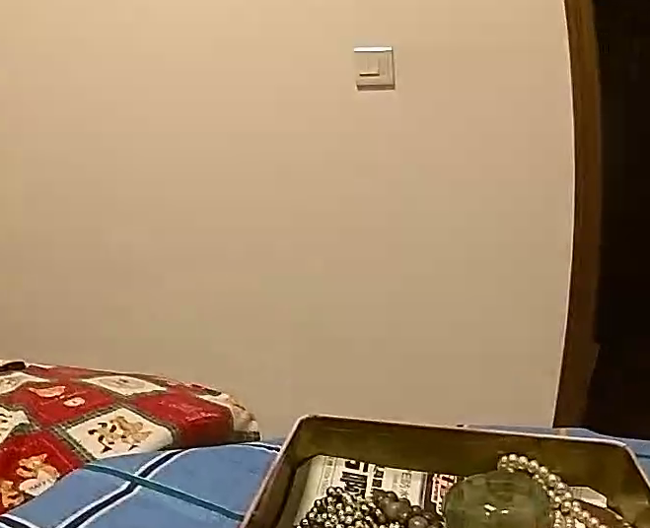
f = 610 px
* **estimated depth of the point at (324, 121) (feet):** 4.5
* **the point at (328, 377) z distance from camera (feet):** 4.8
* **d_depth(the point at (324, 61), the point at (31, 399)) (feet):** 2.9
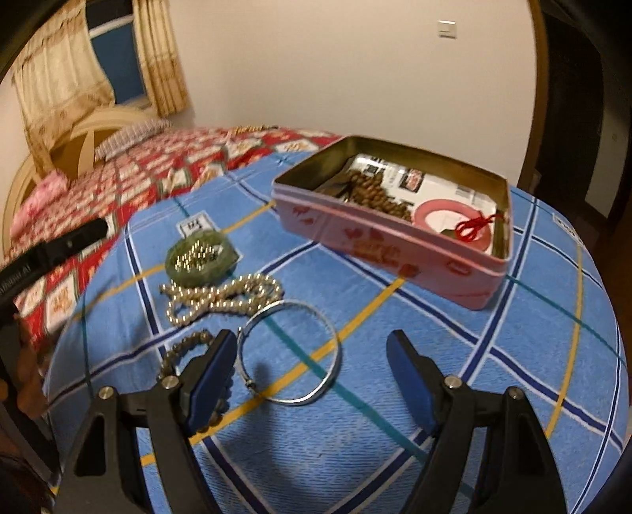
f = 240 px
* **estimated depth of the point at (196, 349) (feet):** 0.5
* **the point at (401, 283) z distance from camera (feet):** 0.6
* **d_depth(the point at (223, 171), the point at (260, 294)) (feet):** 0.7
